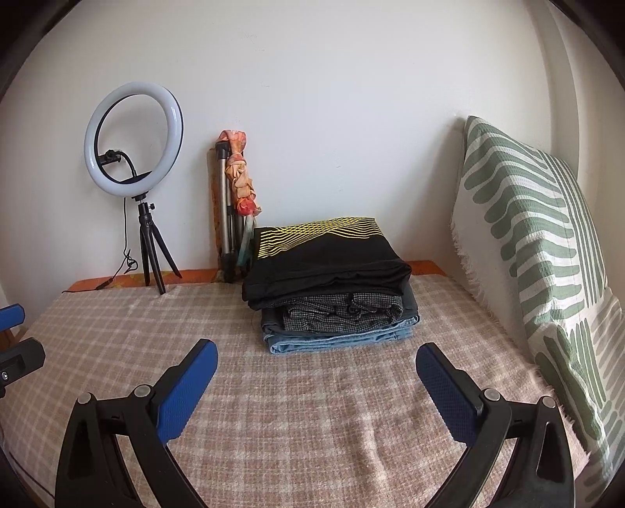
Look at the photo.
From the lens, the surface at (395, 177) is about 521 millimeters away.
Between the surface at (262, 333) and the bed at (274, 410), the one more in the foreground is the bed at (274, 410).
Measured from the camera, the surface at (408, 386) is 277 millimeters away.
